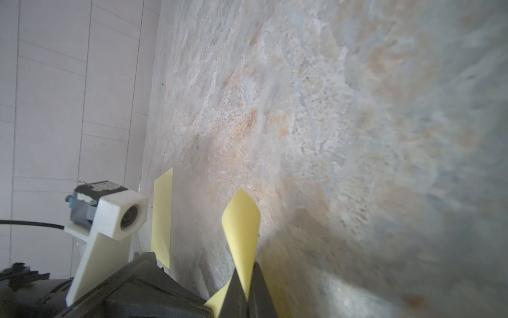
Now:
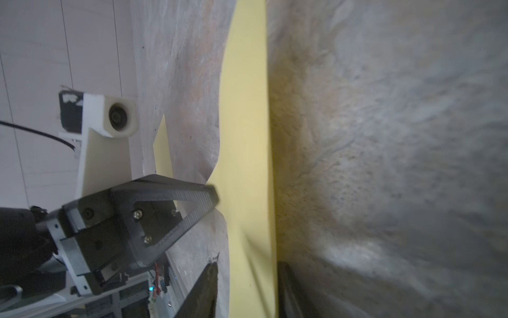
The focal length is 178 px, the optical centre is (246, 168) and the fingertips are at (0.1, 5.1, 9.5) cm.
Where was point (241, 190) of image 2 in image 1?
out of view
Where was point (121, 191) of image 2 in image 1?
[116, 305]
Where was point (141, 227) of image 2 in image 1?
out of view
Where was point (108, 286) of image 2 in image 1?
out of view
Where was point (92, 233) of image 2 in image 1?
out of view
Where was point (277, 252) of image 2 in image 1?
out of view
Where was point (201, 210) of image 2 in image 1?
out of view
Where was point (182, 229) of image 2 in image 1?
out of view
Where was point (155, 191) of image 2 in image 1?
[151, 307]
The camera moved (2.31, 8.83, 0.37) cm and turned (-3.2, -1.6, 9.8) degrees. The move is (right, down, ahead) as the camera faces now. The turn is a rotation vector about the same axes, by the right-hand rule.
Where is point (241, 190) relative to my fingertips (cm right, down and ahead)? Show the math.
Same point in image 1: out of view, so can't triangulate
Estimated depth ≈ 11.5 cm
Right of the camera = (x - centre x) · depth / focal length = (241 - 246) · 11.5 / 178 = -0.3 cm
Down from the camera = (y - centre y) · depth / focal length = (190 - 168) · 11.5 / 178 = 1.4 cm
From the fingertips = (right, down, depth) - fingertips = (-0.3, 1.4, 11.5) - (0.1, 5.1, 9.5) = (-0.4, -3.7, 2.0) cm
Would closing now pinch that exact spot? no
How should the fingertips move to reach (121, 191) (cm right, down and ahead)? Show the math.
Same point in image 1: (116, 305)
Lens distortion: small
Corrected for the turn = (116, 305) rotated by (3.2, 1.6, -9.8) degrees = (151, 306)
Shift in y = 306 - 191 = 115 px
Pixels from centre = 306 - 168 = 138 px
Depth = (focal length · move down - pixels from centre · move ahead) / shift = (178 · 8.83 - 138 · 0.37) / 115 = (1571.74 - 51.06) / 115 = 1520.68 / 115 = 13.2 cm
Right of the camera = (x - centre x) · depth / focal length = (121 - 246) · 13.2 / 178 = -9.3 cm
Down from the camera = (y - centre y) · depth / focal length = (191 - 168) · 13.2 / 178 = 1.7 cm
From the fingertips = (right, down, depth) - fingertips = (-9.3, 1.7, 13.2) - (0.1, 5.1, 9.5) = (-9.4, -3.4, 3.7) cm
Would closing now pinch that exact spot? no
